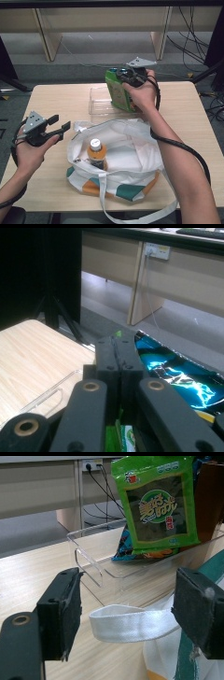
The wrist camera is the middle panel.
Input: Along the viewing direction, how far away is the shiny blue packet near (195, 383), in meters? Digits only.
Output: 0.136
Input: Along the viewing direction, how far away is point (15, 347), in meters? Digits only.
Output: 0.431
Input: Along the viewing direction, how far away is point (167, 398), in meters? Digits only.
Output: 0.066
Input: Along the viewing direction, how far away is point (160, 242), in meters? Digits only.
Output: 0.869
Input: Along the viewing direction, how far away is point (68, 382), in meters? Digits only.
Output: 0.363
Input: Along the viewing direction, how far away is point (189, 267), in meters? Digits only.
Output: 1.243
